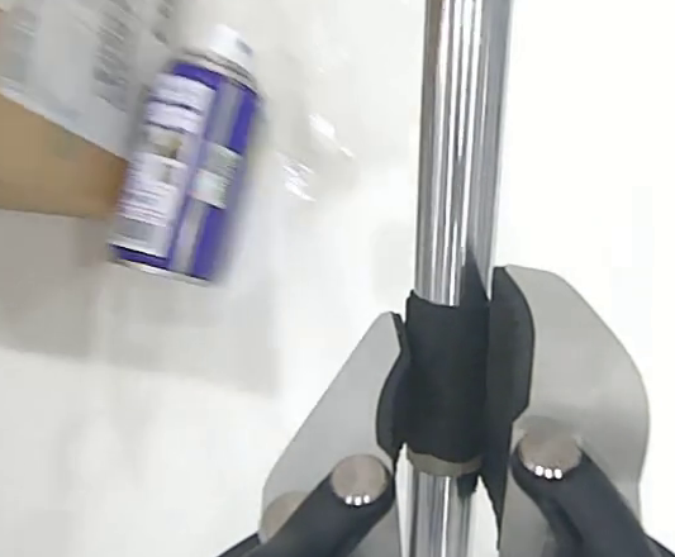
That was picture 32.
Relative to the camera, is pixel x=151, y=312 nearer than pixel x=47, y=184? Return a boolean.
false
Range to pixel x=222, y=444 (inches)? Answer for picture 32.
12.1 inches
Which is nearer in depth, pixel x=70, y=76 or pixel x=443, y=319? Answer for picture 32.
pixel x=443, y=319
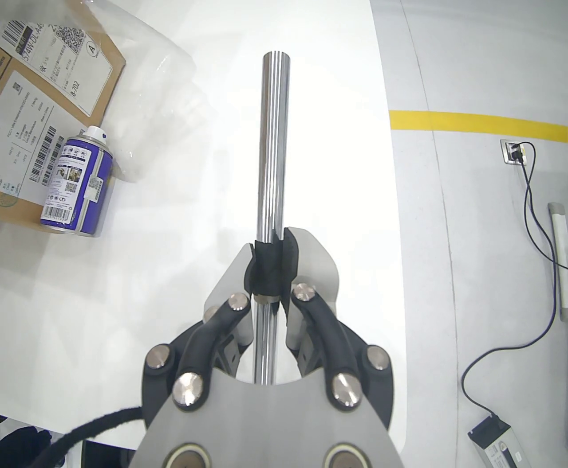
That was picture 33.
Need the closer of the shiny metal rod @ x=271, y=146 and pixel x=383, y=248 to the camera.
the shiny metal rod @ x=271, y=146
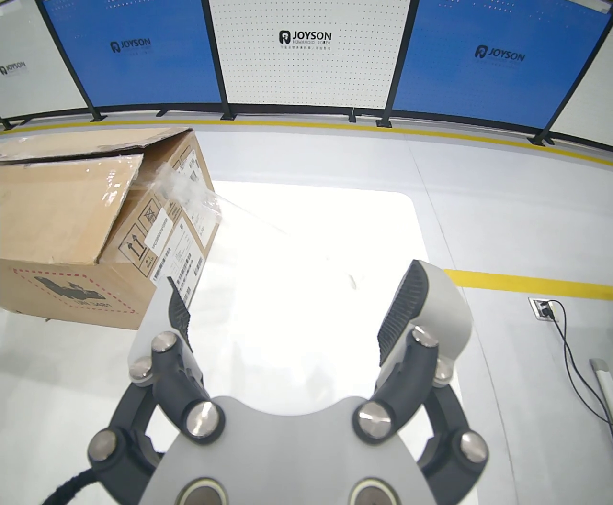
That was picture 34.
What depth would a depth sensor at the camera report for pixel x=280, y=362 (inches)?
11.4 inches
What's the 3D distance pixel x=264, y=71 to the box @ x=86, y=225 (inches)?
95.3 inches
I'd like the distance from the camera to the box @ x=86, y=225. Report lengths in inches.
7.6 inches
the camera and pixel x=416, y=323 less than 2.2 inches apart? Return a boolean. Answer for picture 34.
false
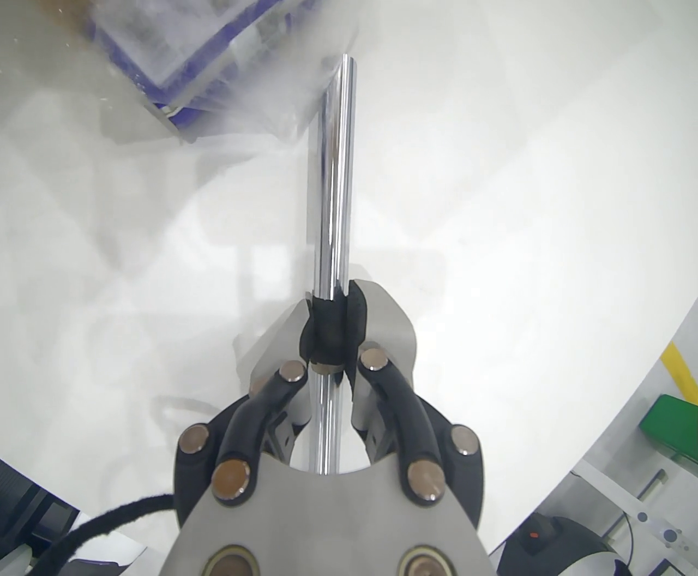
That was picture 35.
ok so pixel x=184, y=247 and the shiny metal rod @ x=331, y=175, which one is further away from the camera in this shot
pixel x=184, y=247
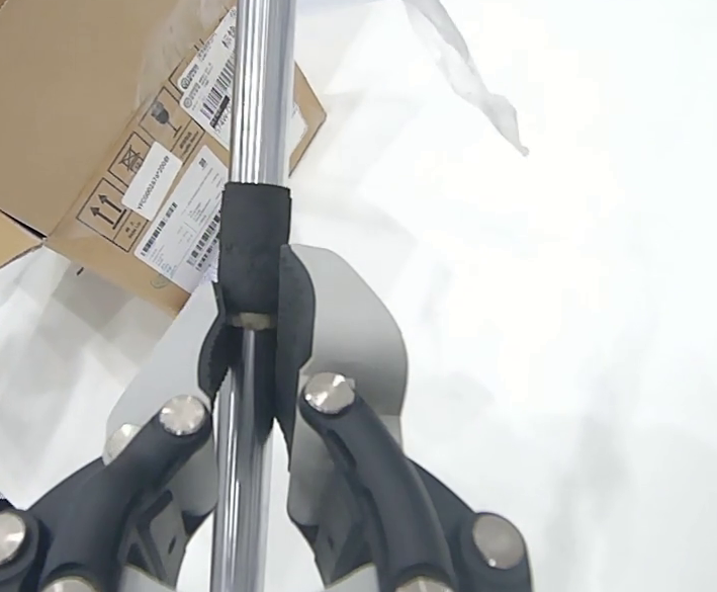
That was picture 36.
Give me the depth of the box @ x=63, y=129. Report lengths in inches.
10.6 inches
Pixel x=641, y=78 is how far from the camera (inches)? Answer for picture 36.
13.8 inches
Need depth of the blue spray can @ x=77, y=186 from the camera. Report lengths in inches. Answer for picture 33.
7.9 inches
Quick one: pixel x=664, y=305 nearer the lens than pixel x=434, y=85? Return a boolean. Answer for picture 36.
true
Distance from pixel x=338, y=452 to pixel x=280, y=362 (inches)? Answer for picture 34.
10.3 inches
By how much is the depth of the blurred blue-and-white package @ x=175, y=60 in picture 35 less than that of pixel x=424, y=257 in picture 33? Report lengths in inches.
27.0 inches
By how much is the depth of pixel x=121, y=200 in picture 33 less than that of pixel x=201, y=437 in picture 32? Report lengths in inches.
3.0 inches
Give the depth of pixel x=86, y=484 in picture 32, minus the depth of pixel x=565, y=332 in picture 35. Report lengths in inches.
6.5 inches
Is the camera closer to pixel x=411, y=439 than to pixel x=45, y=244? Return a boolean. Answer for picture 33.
false
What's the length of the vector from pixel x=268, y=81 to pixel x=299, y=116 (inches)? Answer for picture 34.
16.4 inches
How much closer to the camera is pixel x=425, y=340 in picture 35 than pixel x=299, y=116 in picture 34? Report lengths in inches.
82.5 inches
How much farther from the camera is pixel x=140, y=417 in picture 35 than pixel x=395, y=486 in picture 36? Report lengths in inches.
2.7 inches
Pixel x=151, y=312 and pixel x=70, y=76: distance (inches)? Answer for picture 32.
4.6 inches
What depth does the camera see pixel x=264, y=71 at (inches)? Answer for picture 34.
78.6 inches
